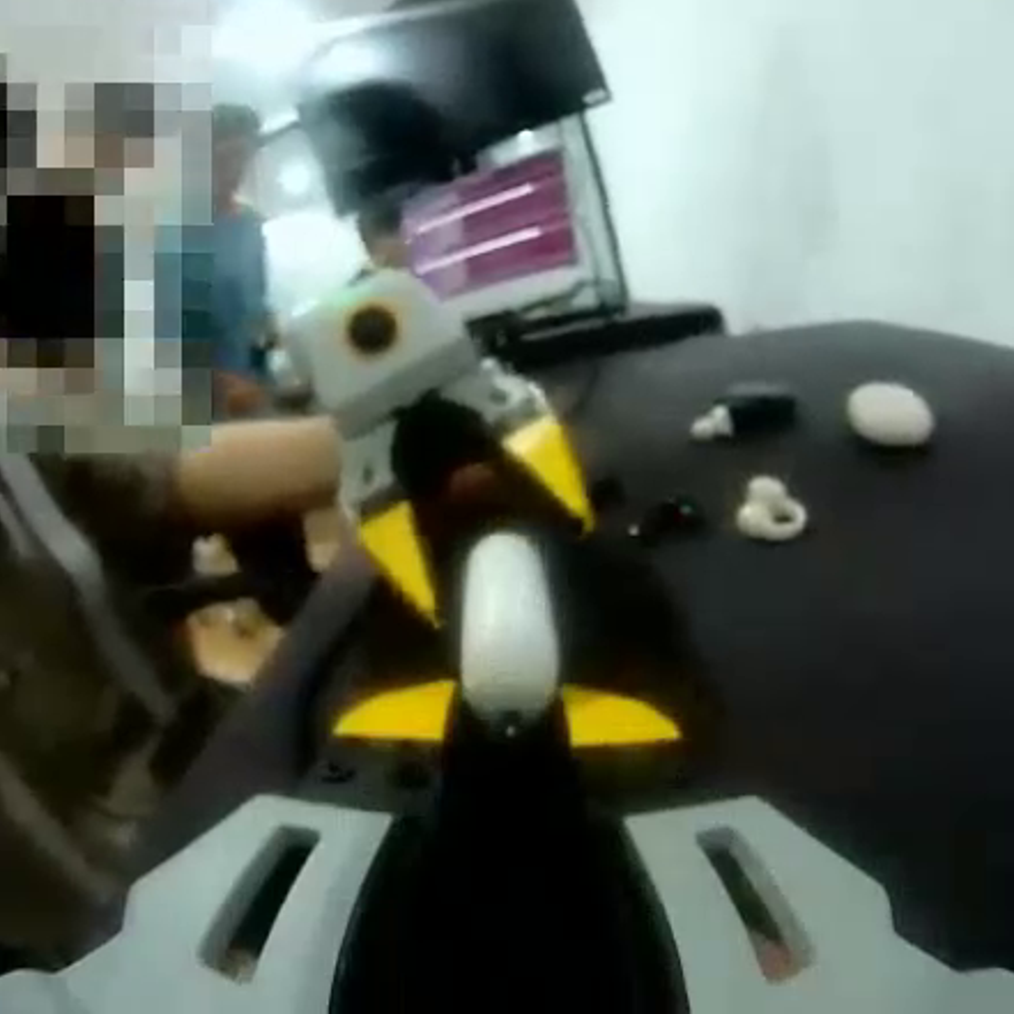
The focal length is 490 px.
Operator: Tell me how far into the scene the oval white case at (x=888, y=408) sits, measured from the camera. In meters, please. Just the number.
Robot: 0.207
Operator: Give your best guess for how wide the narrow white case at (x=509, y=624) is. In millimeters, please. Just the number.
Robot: 20
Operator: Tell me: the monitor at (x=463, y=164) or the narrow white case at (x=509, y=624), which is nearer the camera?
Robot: narrow white case
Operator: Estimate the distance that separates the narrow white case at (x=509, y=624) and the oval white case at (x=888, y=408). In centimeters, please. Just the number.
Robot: 24.8
